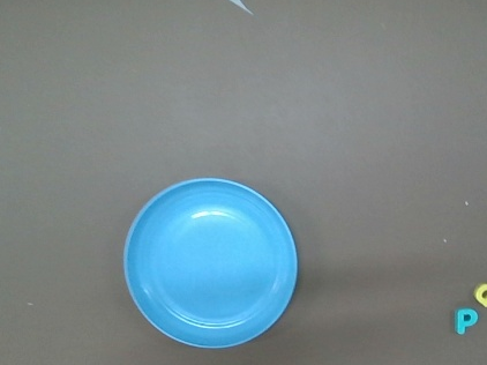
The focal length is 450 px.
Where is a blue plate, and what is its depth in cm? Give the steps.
Position in the image: (211, 255)
Edge pixels: (125, 263), (297, 263)
Size in pixels = 297 - 125 = 172 px
Actual size ~ 19.7 cm
Depth = focal length * actual size / size in pixels = 450 * 19.7 / 172 = 51.5 cm
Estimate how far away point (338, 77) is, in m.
0.510
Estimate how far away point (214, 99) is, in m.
0.511
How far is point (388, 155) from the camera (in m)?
0.523
